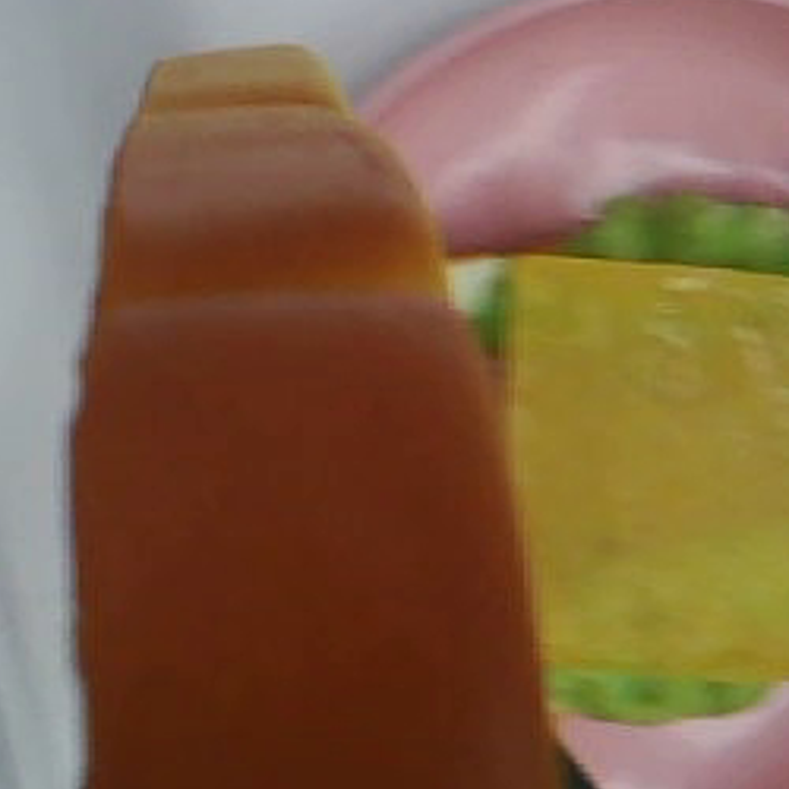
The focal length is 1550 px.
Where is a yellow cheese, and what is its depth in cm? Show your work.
Pixel: (683, 396)
Edge pixels: (670, 671), (703, 268)
Size in pixels = sqrt((703 - 670)^2 + (671 - 268)^2) = 404 px
Physical size ≈ 8.5 cm
Distance from the camera = focal length * physical size / size in pixels = 1550 * 8.5 / 404 = 32.6 cm
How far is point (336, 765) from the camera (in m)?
0.061
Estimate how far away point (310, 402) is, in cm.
6.7
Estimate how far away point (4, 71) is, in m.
0.328
